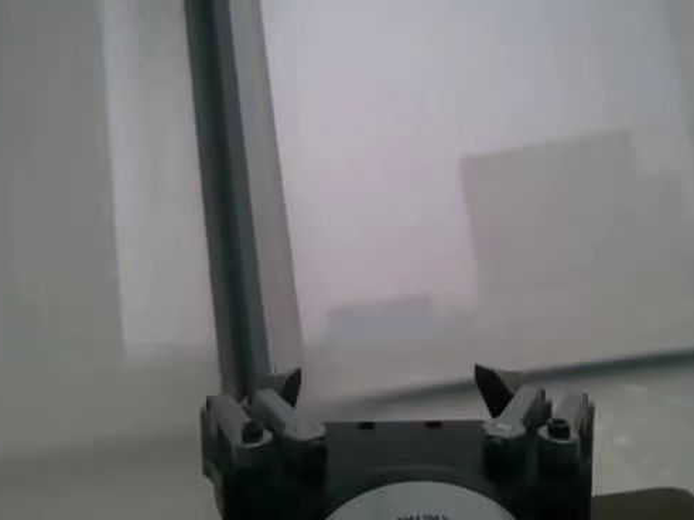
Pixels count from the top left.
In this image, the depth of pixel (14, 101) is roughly 100 cm.
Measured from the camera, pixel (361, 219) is 89 cm away.
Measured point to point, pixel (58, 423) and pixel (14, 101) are 67 cm apart.
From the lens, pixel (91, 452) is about 92 cm away.
